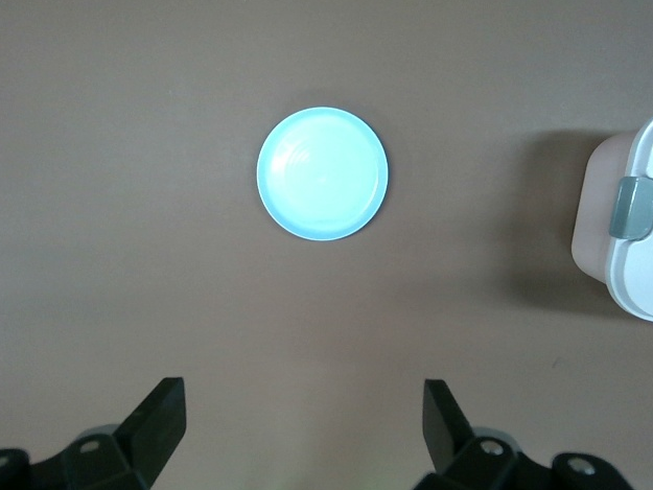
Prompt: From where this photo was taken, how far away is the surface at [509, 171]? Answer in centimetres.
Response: It's 56.6 centimetres away.

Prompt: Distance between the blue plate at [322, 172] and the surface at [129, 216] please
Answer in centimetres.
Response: Roughly 30.4 centimetres in a straight line.

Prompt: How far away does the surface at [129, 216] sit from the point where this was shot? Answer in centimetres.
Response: It's about 61.8 centimetres away.

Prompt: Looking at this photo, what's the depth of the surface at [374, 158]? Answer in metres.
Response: The camera is 0.567 metres from the surface at [374, 158].

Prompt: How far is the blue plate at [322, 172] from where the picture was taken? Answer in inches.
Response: Estimated at 22.9 inches.

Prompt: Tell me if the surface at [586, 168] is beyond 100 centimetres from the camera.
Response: no

